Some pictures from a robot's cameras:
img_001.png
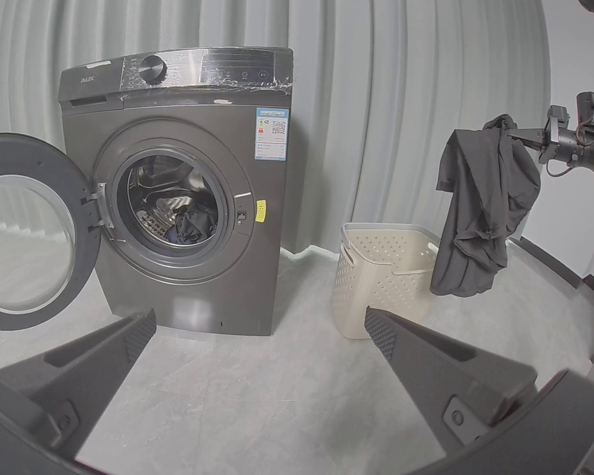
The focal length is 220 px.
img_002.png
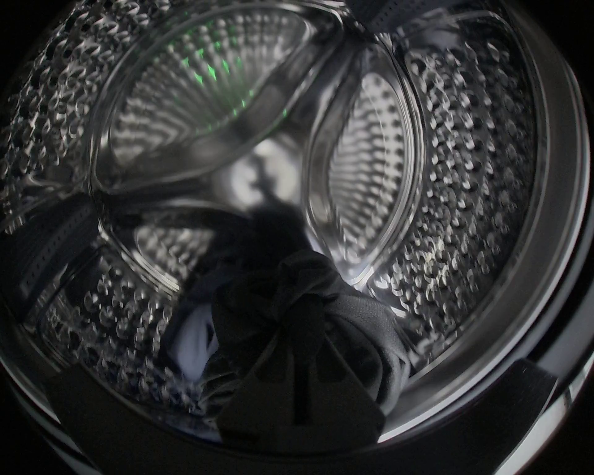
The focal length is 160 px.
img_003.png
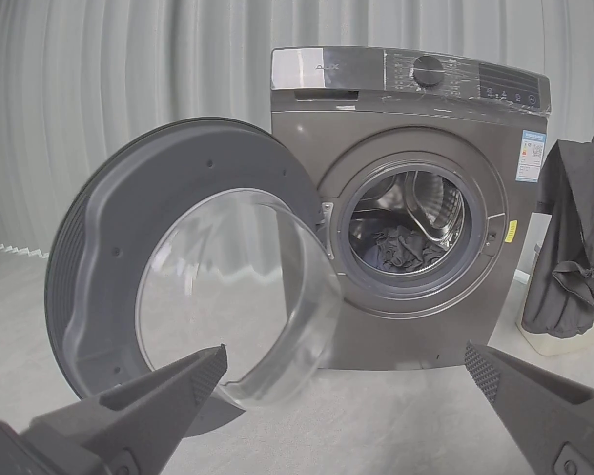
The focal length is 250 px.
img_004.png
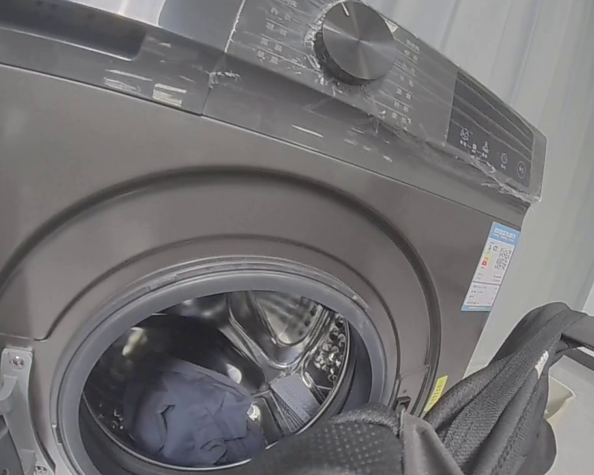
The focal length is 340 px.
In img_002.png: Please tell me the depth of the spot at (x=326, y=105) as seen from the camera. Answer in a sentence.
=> The camera sees the spot at (x=326, y=105) at a depth of 13.9 centimeters.
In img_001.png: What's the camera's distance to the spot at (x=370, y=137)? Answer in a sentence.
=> The range from the camera to the spot at (x=370, y=137) is 102.5 centimeters.
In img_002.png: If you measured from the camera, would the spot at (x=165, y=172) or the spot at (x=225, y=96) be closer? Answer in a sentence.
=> Checking the spot at (x=165, y=172) against the spot at (x=225, y=96), the one with less depth is the spot at (x=225, y=96).
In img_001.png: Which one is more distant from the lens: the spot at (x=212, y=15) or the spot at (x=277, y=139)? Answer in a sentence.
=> Between the spot at (x=212, y=15) and the spot at (x=277, y=139), the greater distance from the camera belongs to the spot at (x=212, y=15).
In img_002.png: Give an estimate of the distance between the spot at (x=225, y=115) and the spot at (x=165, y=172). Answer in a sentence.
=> The spot at (x=225, y=115) and the spot at (x=165, y=172) sit about 9.1 centimeters from each other.
